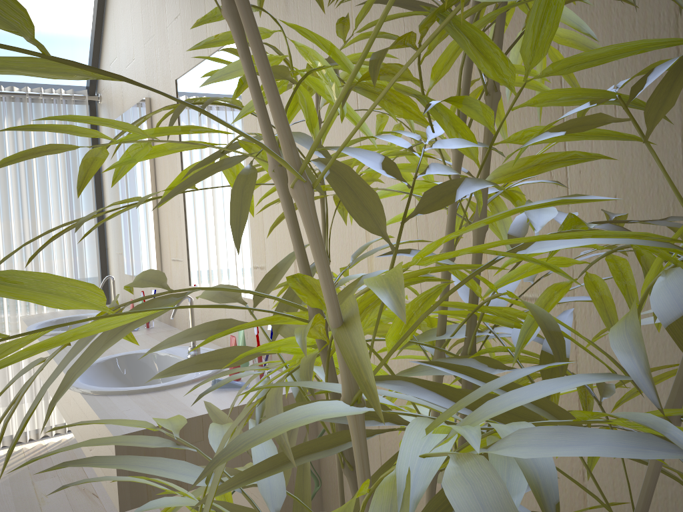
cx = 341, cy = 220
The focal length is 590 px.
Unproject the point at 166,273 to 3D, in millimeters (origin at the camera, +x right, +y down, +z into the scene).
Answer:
(-813, 243, 2741)

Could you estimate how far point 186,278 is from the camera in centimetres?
250

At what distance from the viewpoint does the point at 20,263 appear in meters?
3.46

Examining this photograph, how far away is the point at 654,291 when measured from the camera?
9.3 inches

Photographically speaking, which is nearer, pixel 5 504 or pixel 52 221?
pixel 5 504

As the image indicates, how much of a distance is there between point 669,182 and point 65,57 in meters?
14.4

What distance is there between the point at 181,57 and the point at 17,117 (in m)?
1.64

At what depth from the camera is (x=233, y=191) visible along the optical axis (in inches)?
16.8

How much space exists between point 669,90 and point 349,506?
0.25 m

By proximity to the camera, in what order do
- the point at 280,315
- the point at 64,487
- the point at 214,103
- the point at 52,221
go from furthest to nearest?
the point at 52,221 > the point at 214,103 > the point at 64,487 > the point at 280,315

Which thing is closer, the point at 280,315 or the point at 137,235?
the point at 280,315

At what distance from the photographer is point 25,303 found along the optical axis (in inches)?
136

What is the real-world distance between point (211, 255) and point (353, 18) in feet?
3.88

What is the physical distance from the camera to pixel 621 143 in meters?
0.84

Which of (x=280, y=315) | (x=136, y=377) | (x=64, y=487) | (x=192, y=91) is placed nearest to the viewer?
(x=280, y=315)

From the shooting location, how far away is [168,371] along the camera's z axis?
1.50ft

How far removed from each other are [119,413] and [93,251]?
2.38 metres

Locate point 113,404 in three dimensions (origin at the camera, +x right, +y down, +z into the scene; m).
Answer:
(-0.61, 0.49, 1.59)

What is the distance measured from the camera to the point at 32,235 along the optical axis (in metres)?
3.51

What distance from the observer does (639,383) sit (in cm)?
19

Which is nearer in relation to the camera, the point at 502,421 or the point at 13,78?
the point at 502,421

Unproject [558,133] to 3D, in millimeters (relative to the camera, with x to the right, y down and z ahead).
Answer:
(121, -49, 330)

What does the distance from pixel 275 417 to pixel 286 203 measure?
157mm
